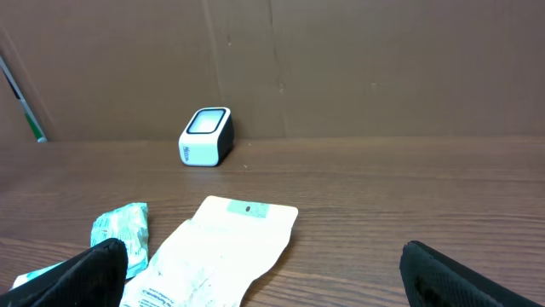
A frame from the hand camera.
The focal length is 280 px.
(1) What's the range from the camera to point x=438, y=44? Round it. Tell me briefly.
Solution: The depth is 50 cm.
(2) Between point x=324, y=63 and point x=439, y=258, which is further from where the shot was taken? Tell me briefly.
Solution: The farther one is point x=324, y=63.
(3) Please tell me whether point x=359, y=194 or point x=536, y=88 is farther from the camera. Tell me briefly.
Solution: Farther: point x=536, y=88
(4) How far from the camera would you say point x=235, y=168 is? Round it. Tell me briefly.
Solution: 55 cm from the camera.
